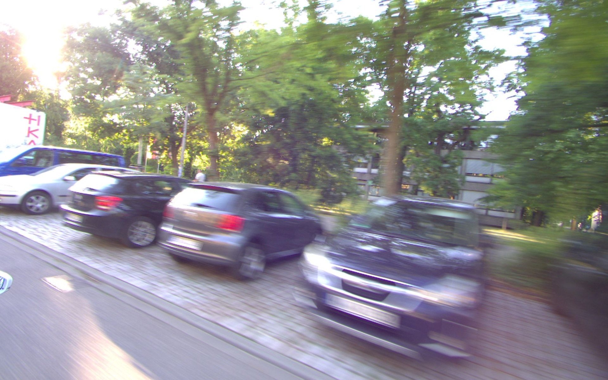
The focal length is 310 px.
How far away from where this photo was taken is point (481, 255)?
3571mm

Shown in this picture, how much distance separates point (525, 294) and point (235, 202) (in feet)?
17.6

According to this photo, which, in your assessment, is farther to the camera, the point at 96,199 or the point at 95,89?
the point at 95,89

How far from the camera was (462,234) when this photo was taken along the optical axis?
14.9ft

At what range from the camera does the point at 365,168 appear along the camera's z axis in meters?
45.0

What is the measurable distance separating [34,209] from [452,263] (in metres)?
10.3

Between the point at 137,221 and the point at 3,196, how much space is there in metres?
4.92

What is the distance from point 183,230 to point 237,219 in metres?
0.90

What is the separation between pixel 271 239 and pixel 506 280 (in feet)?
15.2

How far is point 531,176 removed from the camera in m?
12.5

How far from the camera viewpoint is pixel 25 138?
16948 mm

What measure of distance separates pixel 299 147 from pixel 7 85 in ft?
78.9

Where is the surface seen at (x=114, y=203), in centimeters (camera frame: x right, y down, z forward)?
(-347, 8, 569)

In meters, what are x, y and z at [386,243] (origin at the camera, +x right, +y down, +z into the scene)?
(0.91, 0.48, 3.49)

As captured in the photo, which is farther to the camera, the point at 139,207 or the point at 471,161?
the point at 471,161

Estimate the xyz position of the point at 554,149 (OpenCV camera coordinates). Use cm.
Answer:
(1812, -341, 2275)

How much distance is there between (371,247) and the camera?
330 centimetres

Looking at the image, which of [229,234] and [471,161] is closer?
[229,234]

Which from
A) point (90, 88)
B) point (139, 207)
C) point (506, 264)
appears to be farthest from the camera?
point (90, 88)

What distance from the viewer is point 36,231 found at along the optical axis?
6572mm

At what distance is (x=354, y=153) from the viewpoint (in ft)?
61.6

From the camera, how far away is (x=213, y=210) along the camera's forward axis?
15.1 feet

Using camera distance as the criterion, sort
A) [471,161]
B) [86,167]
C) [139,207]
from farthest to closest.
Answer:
1. [471,161]
2. [86,167]
3. [139,207]
